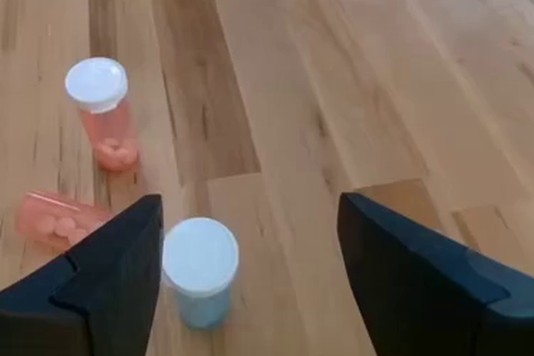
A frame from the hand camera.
Would pushing the white-capped blue bottle at <201, 271> toward the pink bottle at <103, 110> send it rightward in this image? no
Pushing the pink bottle at <103, 110> from its right side in the image, would it travel toward the middle or the edge of the photo? the edge
